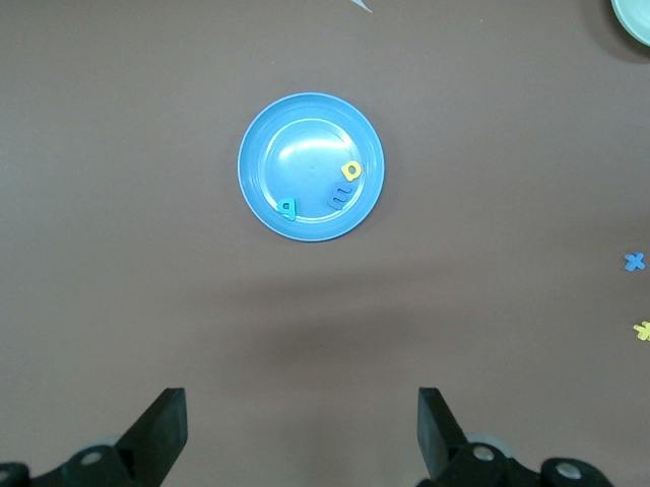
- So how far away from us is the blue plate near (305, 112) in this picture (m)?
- About 0.531 m
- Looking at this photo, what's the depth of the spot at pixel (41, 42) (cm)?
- About 52.8 cm
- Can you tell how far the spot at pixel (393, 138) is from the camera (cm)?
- About 54.7 cm
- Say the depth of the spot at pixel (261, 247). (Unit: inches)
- About 22.4 in
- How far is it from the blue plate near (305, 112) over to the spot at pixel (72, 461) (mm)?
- About 491 mm
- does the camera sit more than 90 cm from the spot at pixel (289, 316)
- No
